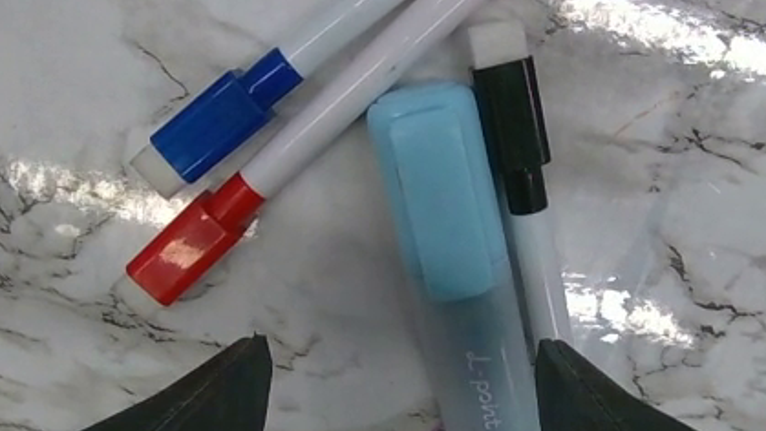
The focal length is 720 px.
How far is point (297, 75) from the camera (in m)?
0.148
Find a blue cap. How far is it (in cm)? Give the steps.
Pixel: (425, 128)
Endpoints: (416, 88), (463, 298)
Size in pixels = √((463 − 416)² + (298 − 88)²) = 215 px
Physical size ≈ 4.6 cm
Depth = focal length × physical size / size in pixels = 720 × 4.6 / 215 = 15.4 cm
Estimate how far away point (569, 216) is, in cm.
17.0
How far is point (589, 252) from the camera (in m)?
0.173
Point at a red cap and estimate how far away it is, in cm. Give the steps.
Pixel: (211, 225)
Endpoints: (144, 290), (249, 188)
Size in pixels = √((249 − 144)² + (290 − 188)²) = 146 px
Physical size ≈ 3.3 cm
Depth = focal length × physical size / size in pixels = 720 × 3.3 / 146 = 16.3 cm
